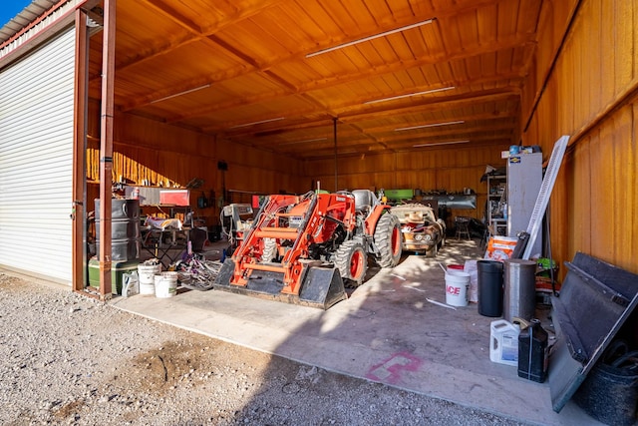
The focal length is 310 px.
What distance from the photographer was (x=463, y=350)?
2682 mm

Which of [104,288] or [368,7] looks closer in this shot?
[104,288]

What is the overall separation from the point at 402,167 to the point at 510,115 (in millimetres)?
7048

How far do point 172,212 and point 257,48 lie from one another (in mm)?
7050

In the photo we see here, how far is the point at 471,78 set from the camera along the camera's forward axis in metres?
8.46

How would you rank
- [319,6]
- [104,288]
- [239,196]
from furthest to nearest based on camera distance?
1. [239,196]
2. [319,6]
3. [104,288]

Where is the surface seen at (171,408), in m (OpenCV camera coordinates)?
(-0.93, 1.24, 1.98)

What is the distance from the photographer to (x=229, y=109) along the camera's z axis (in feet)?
36.0

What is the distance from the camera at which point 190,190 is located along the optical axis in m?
12.8

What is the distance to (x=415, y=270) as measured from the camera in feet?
20.1

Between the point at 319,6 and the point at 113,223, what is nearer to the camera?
the point at 113,223

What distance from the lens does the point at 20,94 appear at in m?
6.29

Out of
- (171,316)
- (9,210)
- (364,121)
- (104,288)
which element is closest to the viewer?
(171,316)

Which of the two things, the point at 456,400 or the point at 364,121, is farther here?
the point at 364,121

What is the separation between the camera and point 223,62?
25.3ft

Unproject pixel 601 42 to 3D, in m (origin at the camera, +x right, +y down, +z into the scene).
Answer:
(2.53, -1.53, 2.79)

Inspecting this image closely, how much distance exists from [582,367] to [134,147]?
494 inches

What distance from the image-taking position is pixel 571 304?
102 inches

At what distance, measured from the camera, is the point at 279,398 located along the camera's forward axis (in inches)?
81.7

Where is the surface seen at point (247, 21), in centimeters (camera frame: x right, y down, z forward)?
(-138, -370, 602)

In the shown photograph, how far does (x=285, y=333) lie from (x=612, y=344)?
2.43m

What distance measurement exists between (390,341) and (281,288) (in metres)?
1.66

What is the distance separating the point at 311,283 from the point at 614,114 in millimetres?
3339
